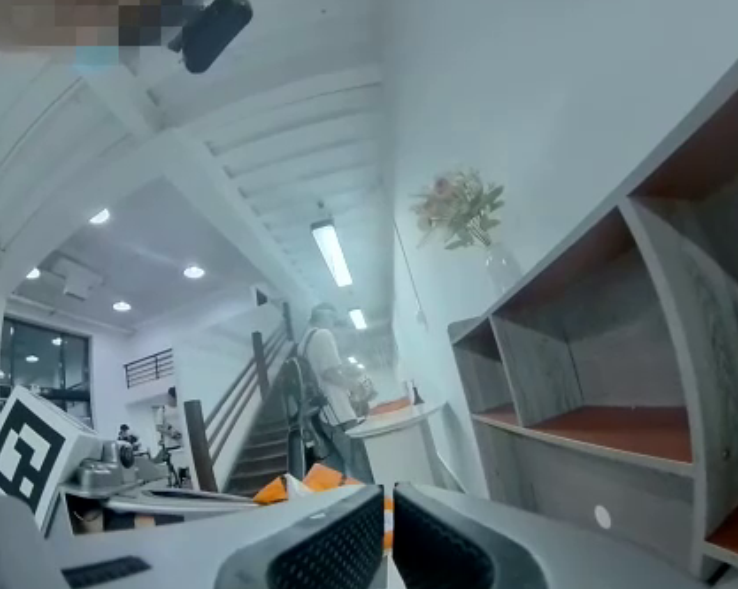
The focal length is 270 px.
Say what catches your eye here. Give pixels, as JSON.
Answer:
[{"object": "grey shelf", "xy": [680, 313]}, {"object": "pack", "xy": [301, 480]}]

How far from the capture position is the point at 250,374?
168.70 inches

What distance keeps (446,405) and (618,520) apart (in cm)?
135.6

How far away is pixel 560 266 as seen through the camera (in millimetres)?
274

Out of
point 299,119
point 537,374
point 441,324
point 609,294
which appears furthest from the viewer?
point 299,119

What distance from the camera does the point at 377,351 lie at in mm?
3601

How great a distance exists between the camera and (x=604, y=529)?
259mm

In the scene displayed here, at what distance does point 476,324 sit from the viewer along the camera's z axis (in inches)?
21.35

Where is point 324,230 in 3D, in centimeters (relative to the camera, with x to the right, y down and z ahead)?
(-37.0, -53.9, 228.1)

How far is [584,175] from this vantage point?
0.312 m

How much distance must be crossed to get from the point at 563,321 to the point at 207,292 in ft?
13.006

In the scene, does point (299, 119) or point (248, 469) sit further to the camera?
point (248, 469)

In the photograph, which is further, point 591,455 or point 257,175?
point 257,175

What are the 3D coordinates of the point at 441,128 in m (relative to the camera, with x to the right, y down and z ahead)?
(0.218, -0.540, 0.803)

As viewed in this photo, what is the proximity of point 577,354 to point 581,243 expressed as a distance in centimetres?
27.1

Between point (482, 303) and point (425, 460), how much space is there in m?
0.858

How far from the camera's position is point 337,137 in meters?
1.898

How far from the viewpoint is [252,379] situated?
425.3 cm
